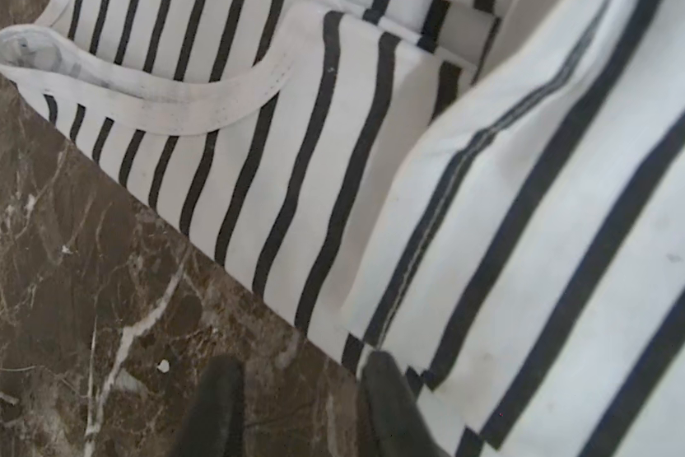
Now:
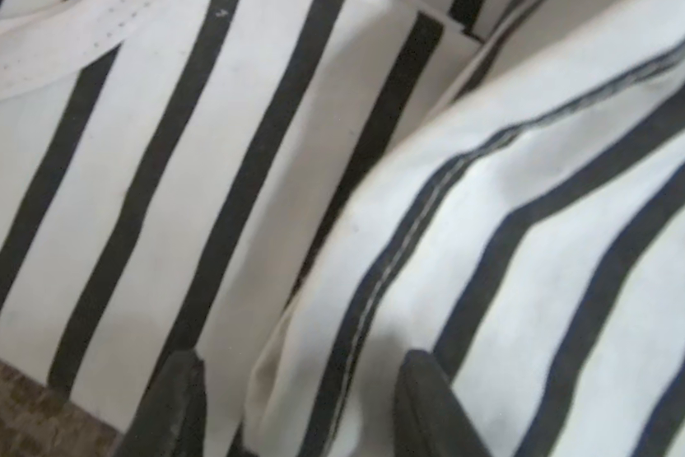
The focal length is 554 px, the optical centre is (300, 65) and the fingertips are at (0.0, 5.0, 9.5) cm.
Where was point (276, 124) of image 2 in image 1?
[367, 138]
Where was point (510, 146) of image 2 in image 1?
[493, 144]
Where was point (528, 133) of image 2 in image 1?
[501, 134]
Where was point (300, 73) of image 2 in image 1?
[380, 105]
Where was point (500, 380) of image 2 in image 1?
[510, 320]
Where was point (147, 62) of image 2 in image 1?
[293, 102]
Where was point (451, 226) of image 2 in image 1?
[470, 202]
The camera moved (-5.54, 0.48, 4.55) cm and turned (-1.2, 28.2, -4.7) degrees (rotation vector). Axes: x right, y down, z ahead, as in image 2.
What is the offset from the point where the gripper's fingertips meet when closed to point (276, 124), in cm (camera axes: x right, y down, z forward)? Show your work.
Match in image 1: (367, 138)
Lens distortion: small
Without the rotation = (367, 138) rotated by (1.2, -28.2, 4.7) degrees = (78, 124)
Parallax in x = 78 − 276 = -198 px
Pixels from centre = 78 − 300 = -222 px
Depth = (focal length × move right − pixels from centre × move ahead) ÷ parallax = (554 × (-5.54) − (-222) × 4.55) ÷ (-198) = (-3069.16 − (-1010.1)) ÷ (-198) = -2059.06 ÷ (-198) = 10.4 cm
Right of the camera = (x − centre x) × depth ÷ focal length = (276 − 300) × 10.4 ÷ 554 = -0.5 cm
Down from the camera = (y − centre y) × depth ÷ focal length = (124 − 65) × 10.4 ÷ 554 = 1.1 cm
Offset = (right, down, depth) − fingertips = (-0.5, 1.1, 10.4) − (0.0, 5.0, 9.5) = (-0.5, -3.9, 0.9) cm
If I closed now, would that point be between the fingertips? no
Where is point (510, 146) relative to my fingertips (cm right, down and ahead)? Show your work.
Match in image 1: (493, 144)
Lens distortion: small
Without the rotation = (493, 144) rotated by (1.2, -28.2, 4.7) degrees = (206, 133)
Parallax in x = 206 − 510 = -304 px
Pixels from centre = 206 − 300 = -94 px
Depth = (focal length × move right − pixels from centre × move ahead) ÷ parallax = (554 × (-5.54) − (-94) × 4.55) ÷ (-304) = (-3069.16 − (-427.7)) ÷ (-304) = -2641.46 ÷ (-304) = 8.7 cm
Right of the camera = (x − centre x) × depth ÷ focal length = (510 − 300) × 8.7 ÷ 554 = 3.3 cm
Down from the camera = (y − centre y) × depth ÷ focal length = (146 − 65) × 8.7 ÷ 554 = 1.3 cm
Offset = (right, down, depth) − fingertips = (3.3, 1.3, 8.7) − (0.0, 5.0, 9.5) = (3.3, -3.7, -0.8) cm
If I closed now, would that point be between the fingertips? no
